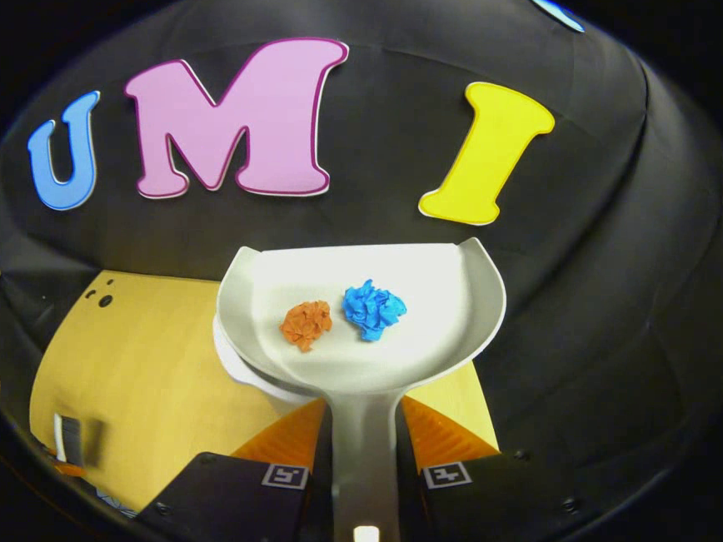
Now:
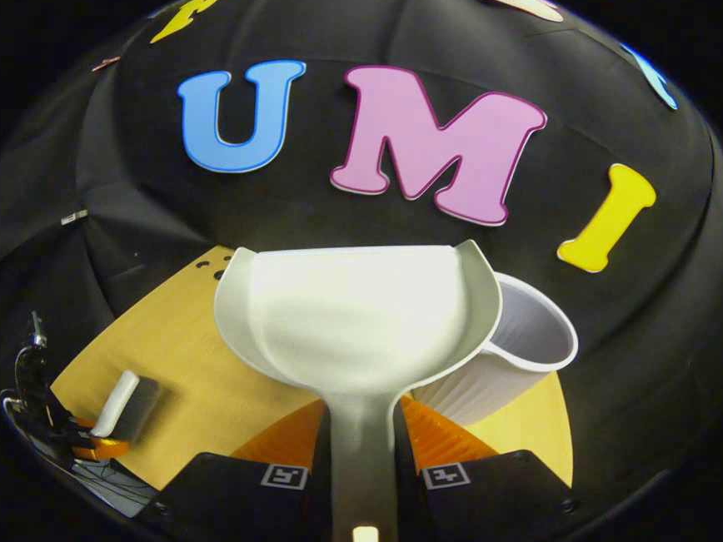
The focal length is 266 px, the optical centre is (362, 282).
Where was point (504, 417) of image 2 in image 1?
hidden
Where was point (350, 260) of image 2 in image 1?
moved
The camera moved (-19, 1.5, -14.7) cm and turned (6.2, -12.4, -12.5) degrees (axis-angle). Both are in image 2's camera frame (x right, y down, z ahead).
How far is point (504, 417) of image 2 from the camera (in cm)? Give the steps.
In image 1: hidden, so can't triangulate
Depth by eye ≈ 40.9 cm
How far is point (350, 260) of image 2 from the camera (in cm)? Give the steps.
In image 1: it moved, so can't triangulate
Depth by eye ≈ 20.0 cm
